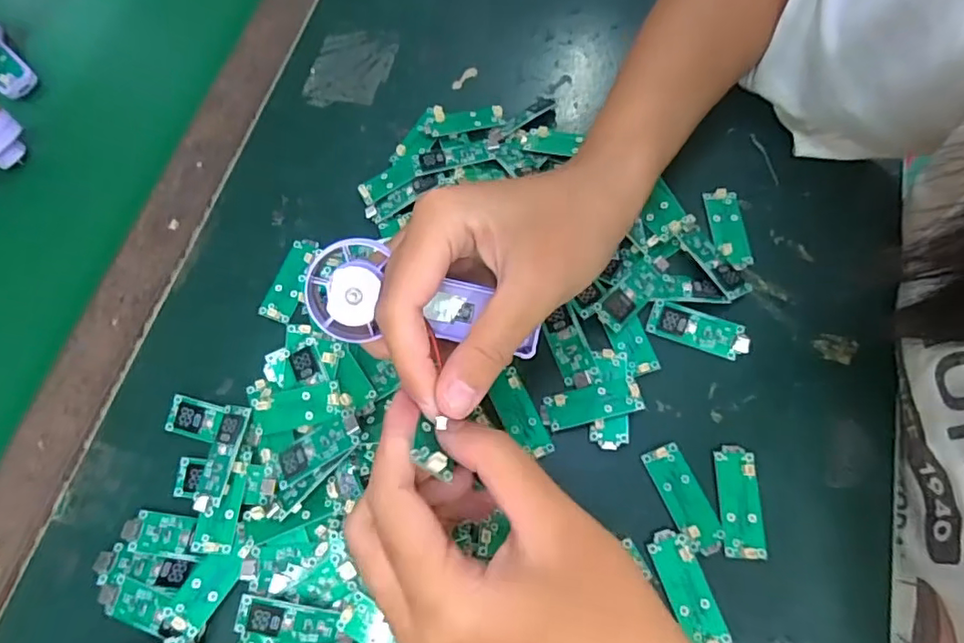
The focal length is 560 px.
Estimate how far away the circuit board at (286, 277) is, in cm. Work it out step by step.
Endpoints: (314, 241), (273, 321)
Actual size ≈ 5.2 cm
Apparent size = √((314 − 273)² + (321 − 241)²) = 90 px
Depth = focal length × actual size / apparent size = 560 × 5.2 / 90 = 32.4 cm
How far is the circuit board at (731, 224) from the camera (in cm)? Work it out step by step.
Endpoints: (718, 188), (738, 270)
Actual size ≈ 4.9 cm
Apparent size = √((738 − 718)² + (270 − 188)²) = 84 px
Depth = focal length × actual size / apparent size = 560 × 4.9 / 84 = 32.7 cm
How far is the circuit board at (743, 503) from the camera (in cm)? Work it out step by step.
Endpoints: (732, 446), (746, 560)
Actual size ≈ 5.6 cm
Apparent size = √((746 − 732)² + (560 − 446)²) = 115 px
Depth = focal length × actual size / apparent size = 560 × 5.6 / 115 = 27.3 cm
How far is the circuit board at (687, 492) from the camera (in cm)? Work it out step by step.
Endpoints: (655, 448), (714, 553)
Actual size ≈ 5.9 cm
Apparent size = √((714 − 655)² + (553 − 448)²) = 120 px
Depth = focal length × actual size / apparent size = 560 × 5.9 / 120 = 27.5 cm
